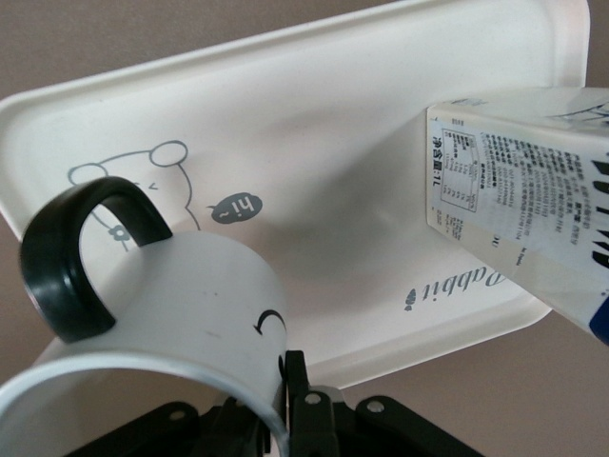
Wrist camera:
Operator: Is the cup seen at (161, 314) more than 30 centimetres from where the picture was taken? True or false?
Robot: false
Operator: So is the spot at (267, 79) further from the camera than 40 centimetres, would you say? True or false?
Robot: false
Operator: What depth would a depth sensor at the camera report for the spot at (527, 147)? A rough figure will do. Say it as you would aloud.
Robot: fourteen centimetres
Operator: What's the camera's distance to the spot at (526, 300)? A rough figure will do. Say it as you would aloud.
Robot: twenty-seven centimetres
